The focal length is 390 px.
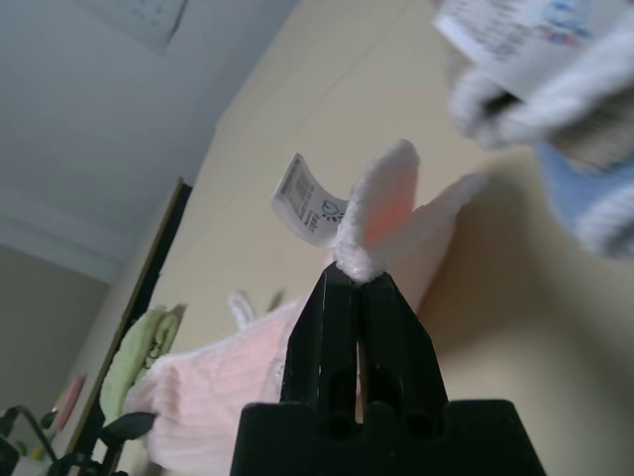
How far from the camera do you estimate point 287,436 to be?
0.201ft

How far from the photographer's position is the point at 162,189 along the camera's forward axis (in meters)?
1.935

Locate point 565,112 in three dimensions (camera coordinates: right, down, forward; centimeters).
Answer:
(6.0, -3.0, 9.2)

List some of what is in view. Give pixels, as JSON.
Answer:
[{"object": "towel", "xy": [381, 213]}]

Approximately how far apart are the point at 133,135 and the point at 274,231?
1556 millimetres

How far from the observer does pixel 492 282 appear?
16.9 centimetres

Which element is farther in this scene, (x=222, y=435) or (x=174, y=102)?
(x=174, y=102)

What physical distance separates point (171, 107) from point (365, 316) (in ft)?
5.566

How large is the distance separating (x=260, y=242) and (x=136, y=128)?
1502mm

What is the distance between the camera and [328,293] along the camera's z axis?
0.103 meters

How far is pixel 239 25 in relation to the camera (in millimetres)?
1324

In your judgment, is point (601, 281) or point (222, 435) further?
point (222, 435)

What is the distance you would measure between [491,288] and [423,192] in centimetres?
8.3

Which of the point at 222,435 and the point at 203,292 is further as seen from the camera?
the point at 203,292

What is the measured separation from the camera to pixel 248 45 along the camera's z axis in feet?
4.504

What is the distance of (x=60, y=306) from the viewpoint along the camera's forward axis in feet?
7.074

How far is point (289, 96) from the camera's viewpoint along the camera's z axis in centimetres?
62.9

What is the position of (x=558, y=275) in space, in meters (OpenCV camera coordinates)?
(0.092, 0.014, 0.146)
